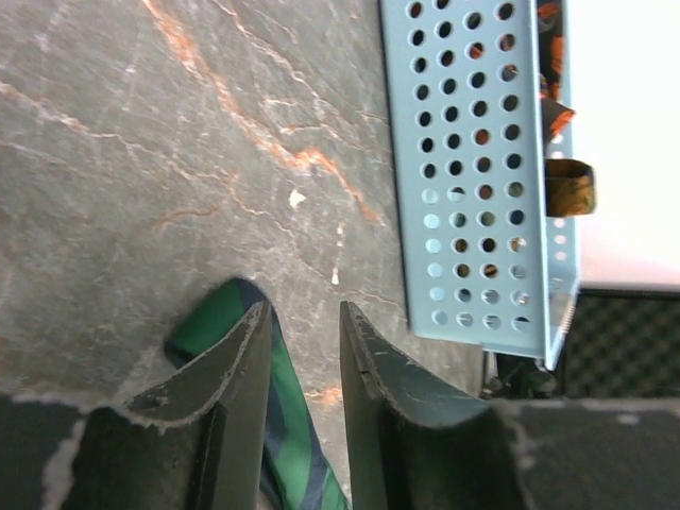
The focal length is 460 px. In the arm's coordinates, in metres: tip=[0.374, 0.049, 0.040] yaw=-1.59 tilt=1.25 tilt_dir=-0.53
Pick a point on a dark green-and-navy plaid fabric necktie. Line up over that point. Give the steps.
Dark green-and-navy plaid fabric necktie: pixel (299, 483)
Going straight down, the gripper lands at: (232, 312)
Gap right in the image ≈ 0.027 m
Gap up in the image ≈ -0.066 m
Image right, in the arm's axes = (cos(yaw), sin(yaw)) = (cos(-1.59), sin(-1.59)) = (-0.019, -1.000)
Image up, in the arm's axes = (-sin(yaw), cos(yaw)) = (1.000, -0.019)
Move = gap right × image right + gap up × image up = 0.027 × (-0.019, -1.000) + (-0.066) × (1.000, -0.019) = (-0.067, -0.026) m
Target = tip + move = (0.374, 0.049) + (-0.067, -0.026) = (0.307, 0.023) m
Length of the move = √((-0.067)² + (-0.026)²) = 0.072 m
Lined up to begin with (within 0.02 m)? 0.072 ≥ 0.02, so no
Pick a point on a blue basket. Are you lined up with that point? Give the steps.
Blue basket: pixel (490, 254)
Going straight down, the gripper lands at: (232, 312)
Gap right in the image ≈ 0.143 m
Gap up in the image ≈ 0.030 m
Image right, in the arm's axes = (cos(yaw), sin(yaw)) = (cos(-1.59), sin(-1.59)) = (-0.019, -1.000)
Image up, in the arm's axes = (-sin(yaw), cos(yaw)) = (1.000, -0.019)
Move = gap right × image right + gap up × image up = 0.143 × (-0.019, -1.000) + 0.030 × (1.000, -0.019) = (0.027, -0.144) m
Target = tip + move = (0.374, 0.049) + (0.027, -0.144) = (0.401, -0.095) m
Length of the move = √(0.027² + (-0.144)²) = 0.147 m
Lined up (within 0.02 m)? 0.147 ≥ 0.02, so no
